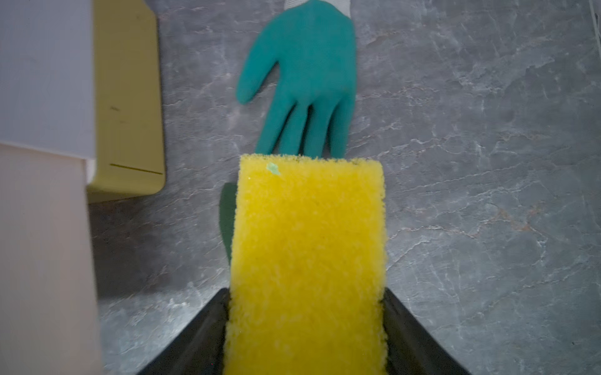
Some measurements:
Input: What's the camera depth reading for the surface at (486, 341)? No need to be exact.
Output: 20 centimeters
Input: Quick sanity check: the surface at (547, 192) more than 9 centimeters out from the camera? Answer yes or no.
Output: Yes
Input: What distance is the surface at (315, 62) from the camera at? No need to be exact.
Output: 20 centimeters
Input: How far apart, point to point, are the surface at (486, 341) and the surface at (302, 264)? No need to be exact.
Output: 24 centimeters
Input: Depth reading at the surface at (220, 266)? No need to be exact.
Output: 22 centimeters
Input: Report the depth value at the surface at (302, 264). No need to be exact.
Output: 8 centimeters
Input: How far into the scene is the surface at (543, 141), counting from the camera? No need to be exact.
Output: 21 centimeters
